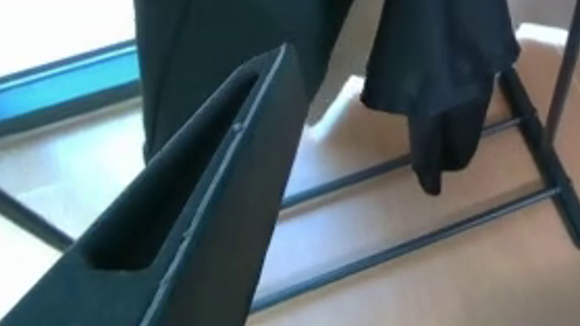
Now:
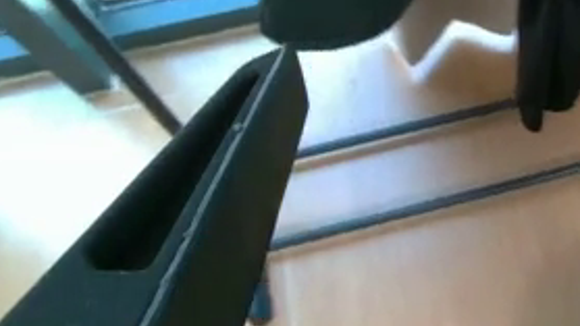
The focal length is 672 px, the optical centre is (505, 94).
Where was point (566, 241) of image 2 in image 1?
[483, 291]
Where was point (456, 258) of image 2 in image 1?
[374, 322]
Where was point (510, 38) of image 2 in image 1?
hidden
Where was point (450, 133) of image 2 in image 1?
[358, 193]
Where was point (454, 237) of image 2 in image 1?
[370, 301]
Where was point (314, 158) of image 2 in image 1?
hidden
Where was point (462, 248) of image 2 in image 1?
[380, 311]
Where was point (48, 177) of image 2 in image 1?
out of view
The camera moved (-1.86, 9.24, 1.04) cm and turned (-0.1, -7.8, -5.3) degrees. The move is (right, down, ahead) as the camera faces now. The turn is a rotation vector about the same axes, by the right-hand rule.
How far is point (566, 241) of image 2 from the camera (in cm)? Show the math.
Same point in image 1: (483, 291)
Lens distortion: small
Corrected for the turn = (483, 291) rotated by (0.1, 7.8, 5.3) degrees = (556, 292)
Parallax in y = 292 - 241 = 51 px
Pixels from centre = 292 - 94 = 198 px
Depth = (focal length * move down - pixels from centre * move ahead) / parallax = (672 * 9.24 - 198 * 1.04) / 51 = (6209.28 - 205.92) / 51 = 6003.36 / 51 = 117.7 cm
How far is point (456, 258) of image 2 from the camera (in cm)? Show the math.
Same point in image 1: (374, 322)
Lens distortion: small
Corrected for the turn = (374, 322) rotated by (0.1, 7.8, 5.3) degrees = (447, 308)
Parallax in y = 308 - 258 = 50 px
Pixels from centre = 308 - 94 = 214 px
Depth = (focal length * move down - pixels from centre * move ahead) / parallax = (672 * 9.24 - 214 * 1.04) / 50 = (6209.28 - 222.56) / 50 = 5986.72 / 50 = 119.7 cm
